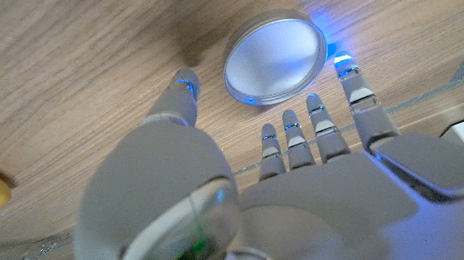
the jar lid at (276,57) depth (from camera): 161mm.
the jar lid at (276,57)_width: 83mm.
